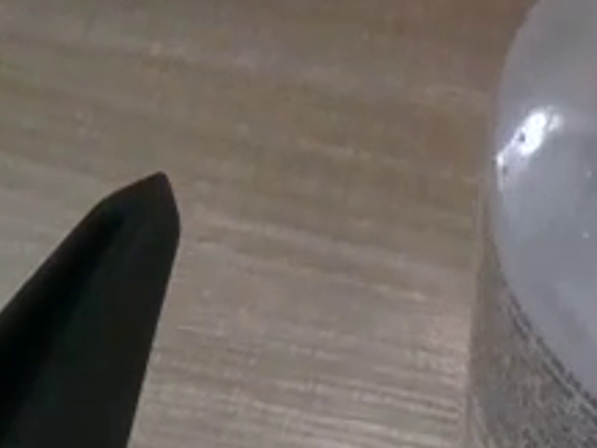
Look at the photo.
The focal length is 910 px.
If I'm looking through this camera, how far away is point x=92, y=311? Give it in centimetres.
10.1 centimetres.
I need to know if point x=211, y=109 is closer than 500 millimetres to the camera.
Yes.
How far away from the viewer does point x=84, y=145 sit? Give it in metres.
0.257 metres.
